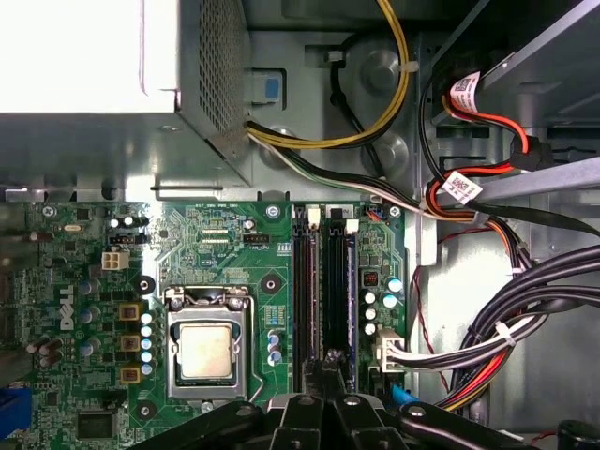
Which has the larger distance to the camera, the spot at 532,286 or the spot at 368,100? The spot at 368,100
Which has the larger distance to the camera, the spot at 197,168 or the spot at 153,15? The spot at 197,168
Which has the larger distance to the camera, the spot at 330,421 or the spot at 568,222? The spot at 568,222
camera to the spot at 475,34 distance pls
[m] 0.174 m
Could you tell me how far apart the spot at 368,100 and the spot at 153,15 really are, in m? 0.176 m
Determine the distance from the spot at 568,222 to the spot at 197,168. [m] 0.160 m
